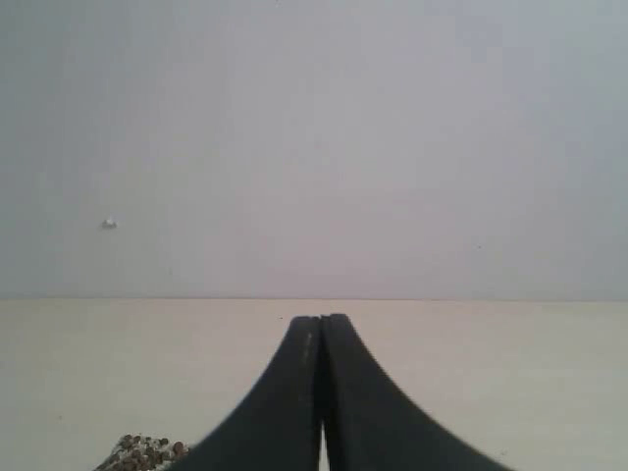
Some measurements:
Q1. What distance is the surface at (120, 377) from the camera at?
A) 56.6 cm
B) 12.1 cm
C) 5.6 cm
D) 26.2 cm
A1. A)

Q2. How far apart are the surface at (134, 223) and the surface at (95, 53) in real space, point to point?
A) 52.6 cm
B) 24.8 cm
C) 11.6 cm
A2. B)

Q3. From the camera, how far is the surface at (575, 400)?
A) 72.0 cm
B) 109.6 cm
C) 31.1 cm
D) 47.4 cm
A3. D)

Q4. distance from the surface at (400, 344) to the surface at (575, 400)?
A) 11.8 cm
B) 19.0 cm
A4. B)

Q5. Estimate how far the surface at (471, 23) lies from the surface at (120, 377) in the physical scene.
A) 58.9 cm
B) 9.2 cm
C) 31.7 cm
D) 17.1 cm
A5. A)

Q6. Estimate depth: the surface at (134, 223).
A) 113.3 cm
B) 74.5 cm
C) 48.9 cm
D) 32.2 cm
A6. B)

Q7. Which has the lower depth value, the surface at (471, 23) or the surface at (95, 53)?
A) the surface at (95, 53)
B) the surface at (471, 23)
A7. B)

